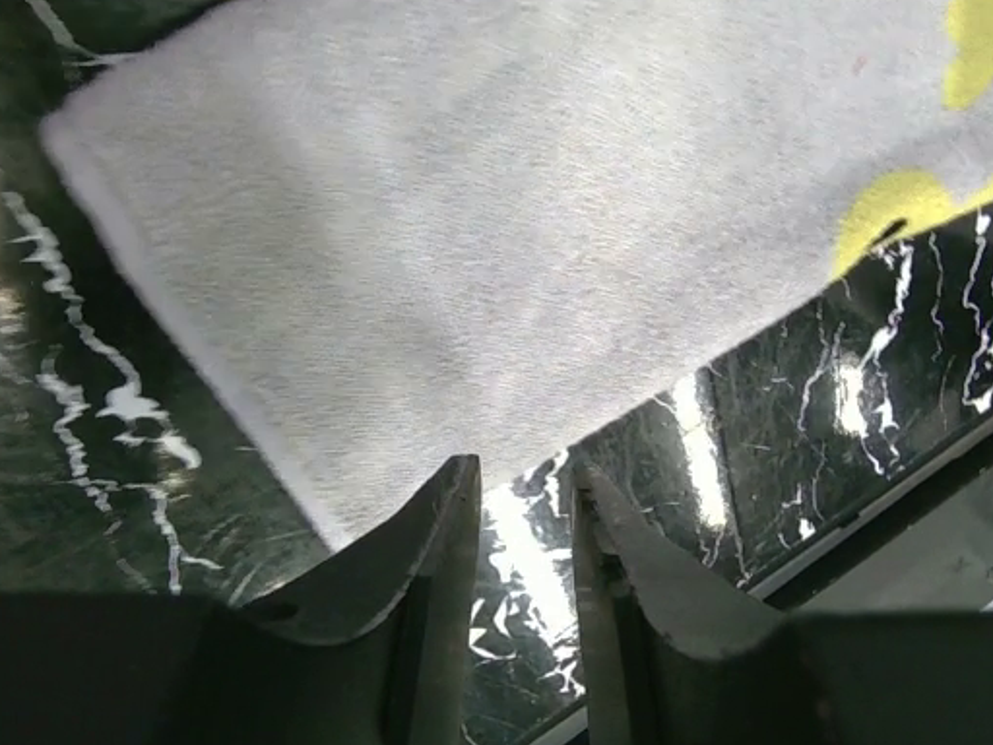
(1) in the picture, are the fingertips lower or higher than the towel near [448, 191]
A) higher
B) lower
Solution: B)
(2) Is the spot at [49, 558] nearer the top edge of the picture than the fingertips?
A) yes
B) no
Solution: B)
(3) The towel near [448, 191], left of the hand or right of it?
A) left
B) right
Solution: A)
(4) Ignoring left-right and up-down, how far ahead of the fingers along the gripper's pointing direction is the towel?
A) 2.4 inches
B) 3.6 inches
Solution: A)
